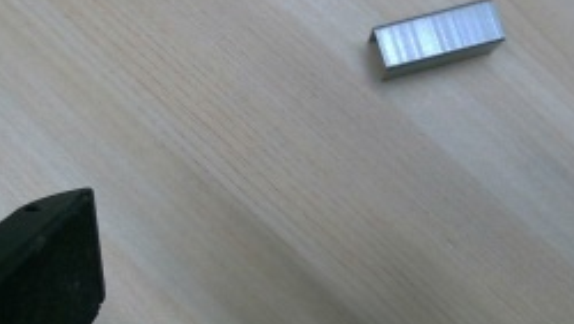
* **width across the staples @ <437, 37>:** 1.4cm
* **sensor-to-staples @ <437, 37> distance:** 13.4cm
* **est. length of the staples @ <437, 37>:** 3.3cm
